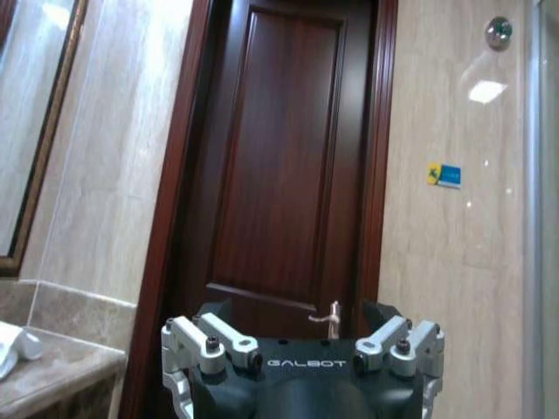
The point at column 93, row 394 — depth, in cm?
Roughly 82.7 cm
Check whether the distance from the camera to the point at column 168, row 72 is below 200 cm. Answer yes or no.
Yes
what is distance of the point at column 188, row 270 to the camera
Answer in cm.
Roughly 108.7 cm
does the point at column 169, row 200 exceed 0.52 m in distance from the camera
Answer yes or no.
Yes
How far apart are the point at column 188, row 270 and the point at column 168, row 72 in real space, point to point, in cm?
Roughly 58.3 cm
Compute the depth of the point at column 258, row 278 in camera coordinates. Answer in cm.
Roughly 107.4 cm
